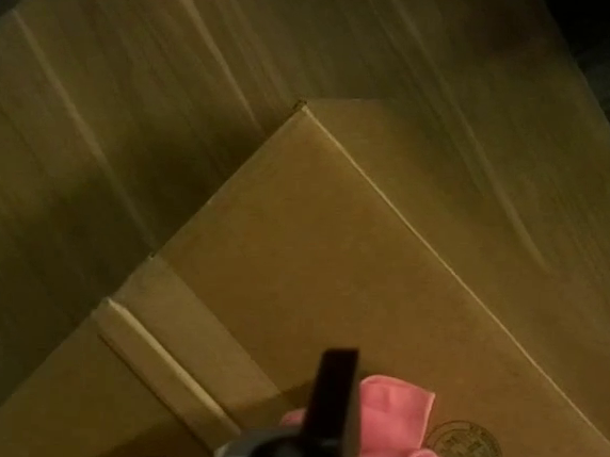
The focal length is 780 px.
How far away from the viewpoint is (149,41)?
31.44 inches

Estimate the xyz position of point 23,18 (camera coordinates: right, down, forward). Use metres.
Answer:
(-0.274, -0.207, 0.842)

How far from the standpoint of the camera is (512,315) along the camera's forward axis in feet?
1.605

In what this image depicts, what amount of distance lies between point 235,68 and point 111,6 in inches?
5.45

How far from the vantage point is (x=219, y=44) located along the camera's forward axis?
775 millimetres

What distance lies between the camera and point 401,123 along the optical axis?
0.679 meters

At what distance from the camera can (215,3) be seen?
77.0 cm

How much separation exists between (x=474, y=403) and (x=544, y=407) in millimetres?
43

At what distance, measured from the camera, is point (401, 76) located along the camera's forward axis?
721mm

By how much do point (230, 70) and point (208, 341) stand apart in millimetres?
340

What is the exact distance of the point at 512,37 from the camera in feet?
2.244

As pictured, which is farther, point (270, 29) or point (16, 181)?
point (16, 181)

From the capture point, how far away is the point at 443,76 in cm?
70.9

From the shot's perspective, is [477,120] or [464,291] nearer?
[464,291]

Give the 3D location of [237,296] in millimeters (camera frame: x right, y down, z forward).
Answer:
(-42, 44, 507)

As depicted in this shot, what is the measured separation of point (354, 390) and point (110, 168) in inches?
28.61

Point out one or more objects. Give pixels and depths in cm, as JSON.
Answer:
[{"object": "pink garment", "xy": [392, 414], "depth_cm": 47.4}, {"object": "box", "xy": [379, 276], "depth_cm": 47.5}]

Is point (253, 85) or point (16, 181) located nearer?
point (253, 85)
